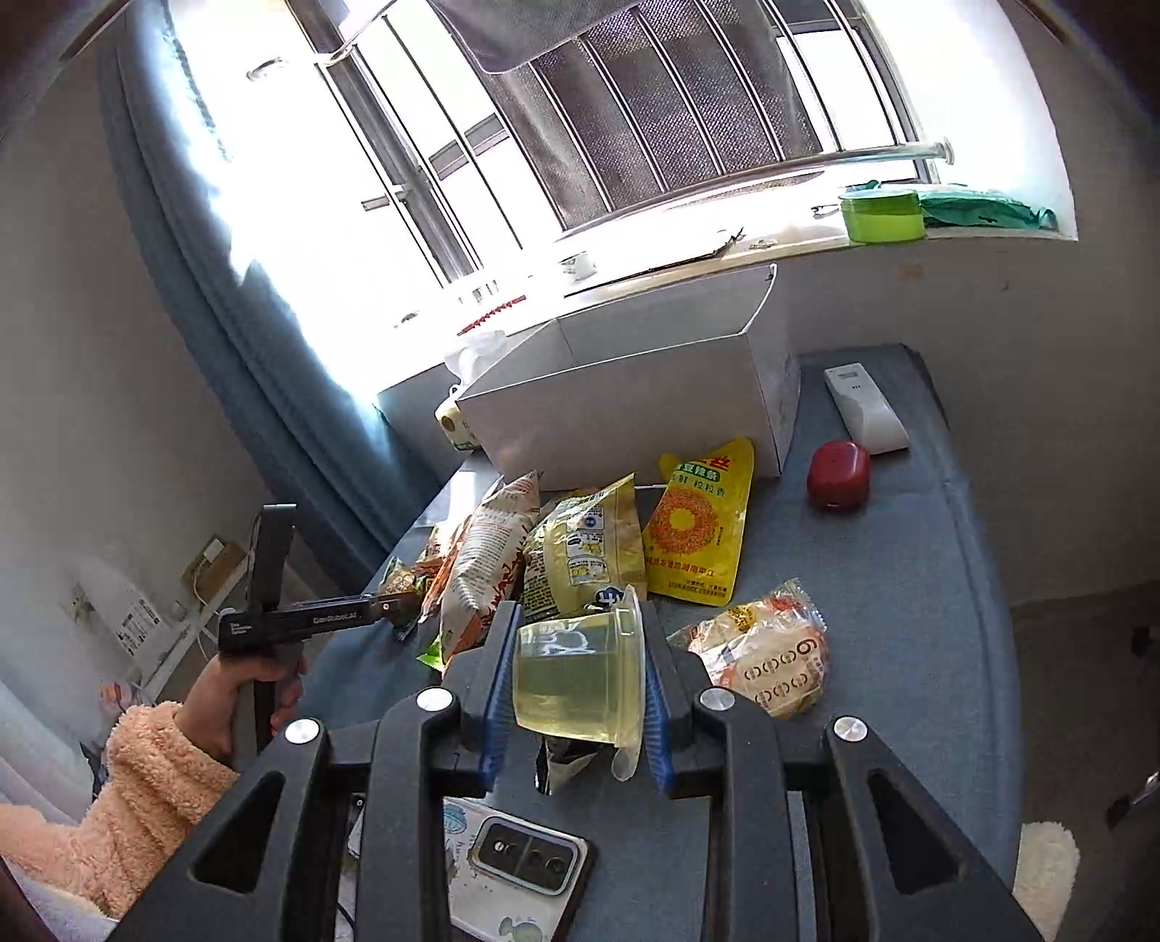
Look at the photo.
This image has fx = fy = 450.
**Question:** Turn the image a quarter turn anticlockwise: which of the white remote or the round cracker pack is then nearer the left-hand edge?
**Answer:** The white remote.

**Question:** Suppose the image is cut in two down the middle and only the left piece is saved. Is the white remote in the saved piece?
**Answer:** No.

**Question:** Suppose the picture is drawn on a screen starting at its bottom row. Which shows up first, the round cracker pack or the phone?
**Answer:** The phone.

**Question:** Suppose the phone is centered in the frame; which way should the camera turn to center the round cracker pack instead, left or right?
**Answer:** Right.

**Question:** If you counted objects on each side of the photo's vertical midline, which side's count, right or left, would include the round cracker pack?
**Answer:** Right.

